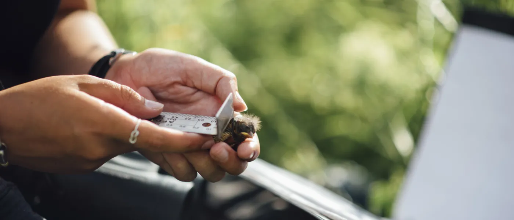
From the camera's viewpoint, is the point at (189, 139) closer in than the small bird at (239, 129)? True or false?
True.
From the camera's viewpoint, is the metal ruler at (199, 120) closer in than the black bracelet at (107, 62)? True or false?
True.
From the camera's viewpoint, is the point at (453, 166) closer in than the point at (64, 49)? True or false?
False.
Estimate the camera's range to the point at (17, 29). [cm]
Approximately 41.2 cm.
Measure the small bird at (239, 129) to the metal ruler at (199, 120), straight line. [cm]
Approximately 3.2 cm.
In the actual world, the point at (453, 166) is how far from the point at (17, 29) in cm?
Approximately 43.8 cm.
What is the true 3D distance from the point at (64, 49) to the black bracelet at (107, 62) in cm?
Approximately 5.7 cm.
